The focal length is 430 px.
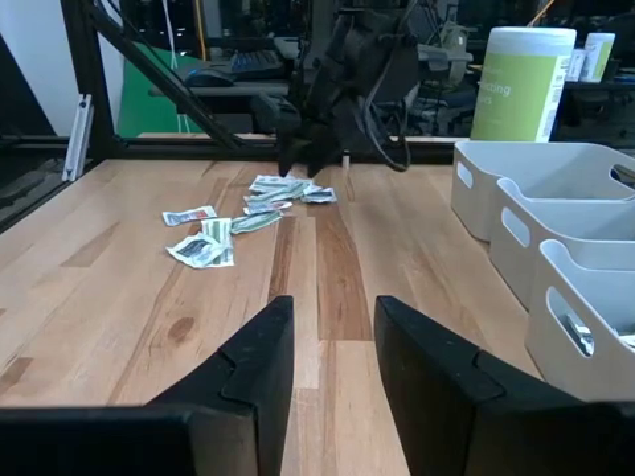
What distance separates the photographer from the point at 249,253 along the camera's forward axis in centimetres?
45.3

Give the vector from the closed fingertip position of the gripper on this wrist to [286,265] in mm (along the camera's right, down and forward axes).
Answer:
(-38, 9, 324)

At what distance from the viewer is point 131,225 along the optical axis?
503 mm

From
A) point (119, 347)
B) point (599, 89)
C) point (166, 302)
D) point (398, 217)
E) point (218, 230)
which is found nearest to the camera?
point (119, 347)

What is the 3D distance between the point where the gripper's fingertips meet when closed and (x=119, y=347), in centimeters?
26.9

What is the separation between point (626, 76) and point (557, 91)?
236.9 cm

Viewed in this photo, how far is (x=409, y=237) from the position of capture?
1.628 feet

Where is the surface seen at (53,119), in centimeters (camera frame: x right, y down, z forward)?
(-205.0, -91.9, 323.0)

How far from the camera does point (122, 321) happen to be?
1.135 feet

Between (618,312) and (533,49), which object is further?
(533,49)

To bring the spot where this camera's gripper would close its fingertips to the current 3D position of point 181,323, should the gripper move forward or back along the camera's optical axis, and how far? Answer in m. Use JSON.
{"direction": "forward", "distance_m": 0.238}

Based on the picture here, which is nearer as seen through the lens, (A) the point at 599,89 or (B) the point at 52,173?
(B) the point at 52,173

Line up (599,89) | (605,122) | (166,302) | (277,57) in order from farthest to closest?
(605,122) > (599,89) > (277,57) > (166,302)

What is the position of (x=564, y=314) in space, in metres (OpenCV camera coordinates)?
(0.165, 0.051, 0.293)

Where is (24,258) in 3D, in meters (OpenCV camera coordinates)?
(-0.302, 0.021, 0.427)

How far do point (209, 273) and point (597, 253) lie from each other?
32.6 cm

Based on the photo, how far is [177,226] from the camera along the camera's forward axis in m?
0.503

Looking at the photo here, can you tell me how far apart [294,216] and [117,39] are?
42.1 centimetres

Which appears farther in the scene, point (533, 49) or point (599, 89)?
point (599, 89)

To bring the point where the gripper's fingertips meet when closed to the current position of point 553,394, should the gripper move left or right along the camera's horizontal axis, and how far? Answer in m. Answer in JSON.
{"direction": "right", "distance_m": 0.027}

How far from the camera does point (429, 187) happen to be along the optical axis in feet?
2.112

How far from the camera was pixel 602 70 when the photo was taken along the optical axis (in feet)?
7.324

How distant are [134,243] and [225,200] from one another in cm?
14.8

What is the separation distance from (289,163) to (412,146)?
324 millimetres

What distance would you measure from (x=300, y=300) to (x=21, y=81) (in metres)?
3.552

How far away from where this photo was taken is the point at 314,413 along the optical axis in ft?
0.895

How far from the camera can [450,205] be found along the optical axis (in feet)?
1.892
